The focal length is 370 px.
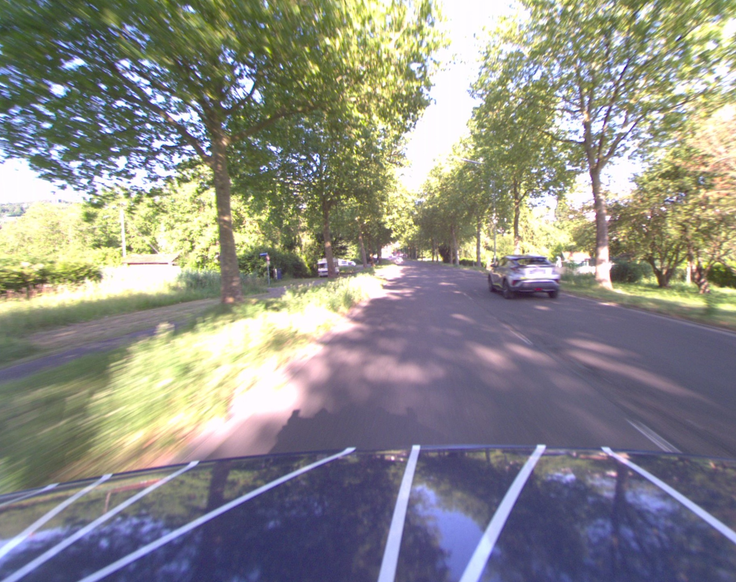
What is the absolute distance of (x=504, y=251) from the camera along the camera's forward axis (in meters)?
73.6

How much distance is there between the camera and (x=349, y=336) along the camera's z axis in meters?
8.32

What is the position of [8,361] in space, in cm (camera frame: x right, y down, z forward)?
(-975, 185, 1189)

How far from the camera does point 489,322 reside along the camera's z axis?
869 centimetres

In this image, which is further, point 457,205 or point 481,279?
point 457,205

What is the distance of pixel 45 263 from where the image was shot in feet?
83.2

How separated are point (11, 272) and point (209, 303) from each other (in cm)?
987

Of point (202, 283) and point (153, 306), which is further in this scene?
point (202, 283)

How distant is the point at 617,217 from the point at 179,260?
38.1m

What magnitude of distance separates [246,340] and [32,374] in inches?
280

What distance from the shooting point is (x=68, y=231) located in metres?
62.5

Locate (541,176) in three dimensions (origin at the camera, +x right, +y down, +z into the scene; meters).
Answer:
(13.86, -9.01, 27.04)

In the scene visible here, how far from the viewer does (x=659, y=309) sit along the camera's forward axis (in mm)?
8470

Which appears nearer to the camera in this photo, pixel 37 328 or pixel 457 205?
pixel 37 328

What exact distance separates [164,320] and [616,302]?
61.2ft

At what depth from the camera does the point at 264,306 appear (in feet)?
39.4

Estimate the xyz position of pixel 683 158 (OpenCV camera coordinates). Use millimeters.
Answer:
(17083, -7080, 17297)

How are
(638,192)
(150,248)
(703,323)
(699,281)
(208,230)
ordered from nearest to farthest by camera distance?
(703,323), (638,192), (699,281), (208,230), (150,248)

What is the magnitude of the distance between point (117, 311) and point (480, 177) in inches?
1078

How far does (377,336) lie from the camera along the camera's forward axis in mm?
8166

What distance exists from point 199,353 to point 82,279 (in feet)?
85.8

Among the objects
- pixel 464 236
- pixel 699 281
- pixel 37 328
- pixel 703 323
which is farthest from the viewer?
pixel 464 236

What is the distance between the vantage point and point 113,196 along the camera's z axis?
15417 mm
